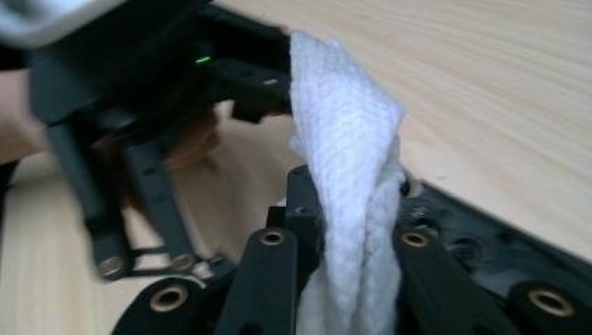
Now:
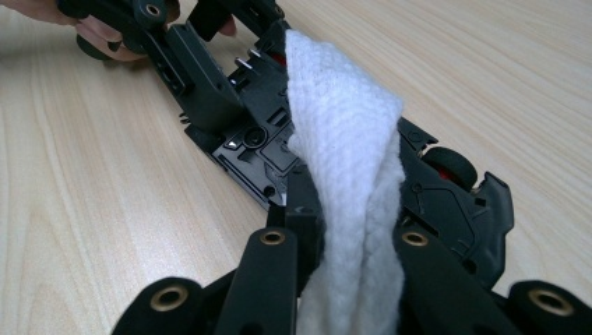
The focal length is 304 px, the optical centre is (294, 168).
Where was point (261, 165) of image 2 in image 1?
hidden
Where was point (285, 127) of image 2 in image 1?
hidden
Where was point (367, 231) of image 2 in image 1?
moved
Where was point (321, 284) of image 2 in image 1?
moved
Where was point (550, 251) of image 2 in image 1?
out of view
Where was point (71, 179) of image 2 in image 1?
hidden
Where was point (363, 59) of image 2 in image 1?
[438, 110]
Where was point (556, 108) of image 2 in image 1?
out of view
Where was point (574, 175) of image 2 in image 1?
out of view
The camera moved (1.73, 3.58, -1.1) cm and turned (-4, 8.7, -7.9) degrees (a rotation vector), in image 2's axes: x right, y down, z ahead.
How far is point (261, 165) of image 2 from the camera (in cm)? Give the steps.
Same point in image 1: hidden, so can't triangulate
Estimated depth ≈ 11.2 cm
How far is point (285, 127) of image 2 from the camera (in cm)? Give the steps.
Same point in image 1: hidden, so can't triangulate
Estimated depth ≈ 11.9 cm
